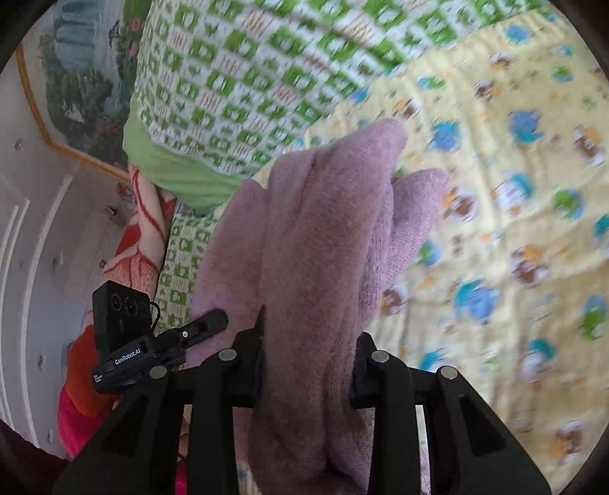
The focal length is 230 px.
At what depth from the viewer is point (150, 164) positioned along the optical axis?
19.52 inches

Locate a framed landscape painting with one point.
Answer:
(76, 76)

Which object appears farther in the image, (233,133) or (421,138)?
(233,133)

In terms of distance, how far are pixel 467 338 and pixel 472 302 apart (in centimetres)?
2.6

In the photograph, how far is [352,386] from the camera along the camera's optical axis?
0.07 meters

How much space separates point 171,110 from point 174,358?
0.40m

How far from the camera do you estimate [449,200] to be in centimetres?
15.1

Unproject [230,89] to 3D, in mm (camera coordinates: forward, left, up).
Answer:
(277, 107, 242)

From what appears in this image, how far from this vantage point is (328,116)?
28.7 centimetres

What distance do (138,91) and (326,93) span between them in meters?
0.42

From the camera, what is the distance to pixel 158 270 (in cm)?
55.9

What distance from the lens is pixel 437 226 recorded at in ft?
0.52

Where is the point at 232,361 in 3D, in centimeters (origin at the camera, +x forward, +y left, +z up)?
(7.5, 2.5, -4.0)

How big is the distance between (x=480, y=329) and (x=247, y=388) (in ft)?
0.48

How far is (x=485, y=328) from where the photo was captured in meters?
0.12

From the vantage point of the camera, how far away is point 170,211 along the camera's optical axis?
635 mm

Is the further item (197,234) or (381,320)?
(197,234)

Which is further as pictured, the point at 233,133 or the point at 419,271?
the point at 233,133
